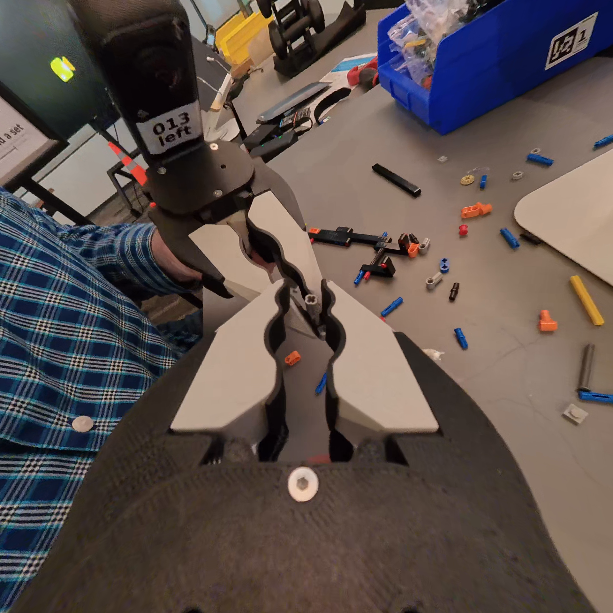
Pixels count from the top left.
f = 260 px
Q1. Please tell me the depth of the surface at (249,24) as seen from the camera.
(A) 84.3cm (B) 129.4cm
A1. (B) 129.4cm

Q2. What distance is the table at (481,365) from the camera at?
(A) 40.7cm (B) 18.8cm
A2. (B) 18.8cm

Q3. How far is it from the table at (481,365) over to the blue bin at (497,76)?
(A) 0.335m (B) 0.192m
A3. (A) 0.335m

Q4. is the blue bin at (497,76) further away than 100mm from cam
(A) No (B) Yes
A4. (B) Yes

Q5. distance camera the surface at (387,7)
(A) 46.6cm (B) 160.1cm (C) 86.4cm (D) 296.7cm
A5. (C) 86.4cm

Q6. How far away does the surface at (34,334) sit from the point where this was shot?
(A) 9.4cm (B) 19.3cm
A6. (B) 19.3cm

